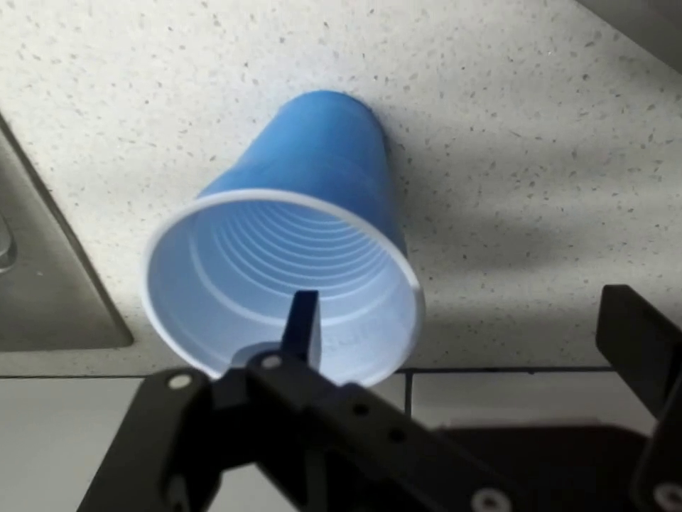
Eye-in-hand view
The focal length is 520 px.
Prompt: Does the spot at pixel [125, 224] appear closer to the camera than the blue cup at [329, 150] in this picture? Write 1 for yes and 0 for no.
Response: 0

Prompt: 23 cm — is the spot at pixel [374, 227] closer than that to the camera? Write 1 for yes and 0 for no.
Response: 1

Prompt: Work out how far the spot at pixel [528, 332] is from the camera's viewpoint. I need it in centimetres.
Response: Close to 32.7 cm.

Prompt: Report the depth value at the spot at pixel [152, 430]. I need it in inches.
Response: Roughly 3.7 in from the viewpoint.

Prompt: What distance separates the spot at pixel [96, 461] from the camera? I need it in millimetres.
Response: Around 363 mm.

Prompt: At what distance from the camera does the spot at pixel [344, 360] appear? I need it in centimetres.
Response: I'd estimate 19.9 cm.

